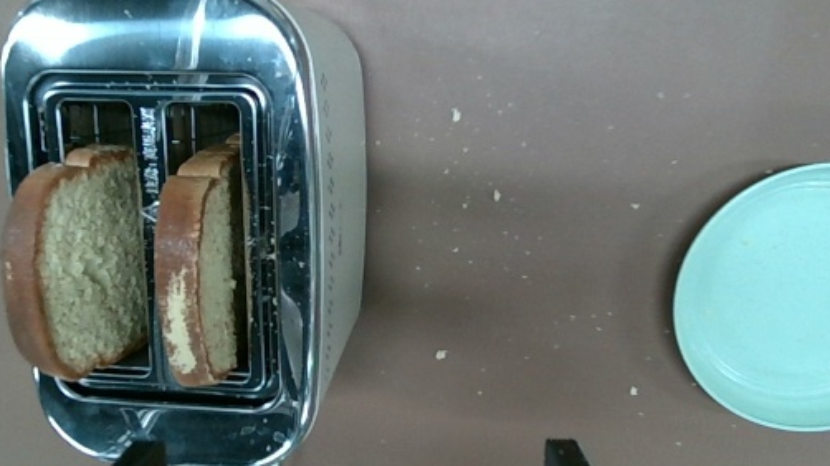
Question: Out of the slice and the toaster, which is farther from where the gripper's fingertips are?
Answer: The toaster.

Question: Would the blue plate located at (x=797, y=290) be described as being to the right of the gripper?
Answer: Yes.

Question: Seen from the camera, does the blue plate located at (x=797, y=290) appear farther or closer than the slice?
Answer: Farther.

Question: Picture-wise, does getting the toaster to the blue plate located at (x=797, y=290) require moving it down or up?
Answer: Down.

